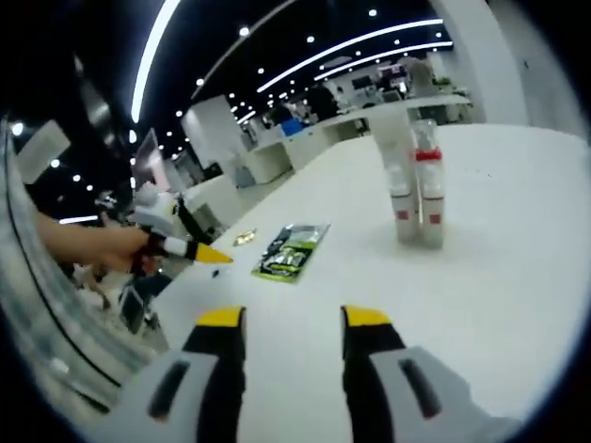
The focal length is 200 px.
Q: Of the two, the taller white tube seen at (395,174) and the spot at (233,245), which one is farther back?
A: the spot at (233,245)
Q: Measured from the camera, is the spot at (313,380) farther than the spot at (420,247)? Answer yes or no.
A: no
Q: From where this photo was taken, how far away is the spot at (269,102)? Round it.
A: 521 cm
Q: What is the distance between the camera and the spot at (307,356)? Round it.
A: 19 cm
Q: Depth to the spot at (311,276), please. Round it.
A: 31 cm
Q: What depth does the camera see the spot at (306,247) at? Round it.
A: 36 cm
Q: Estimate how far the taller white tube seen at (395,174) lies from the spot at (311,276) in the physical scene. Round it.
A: 20 cm
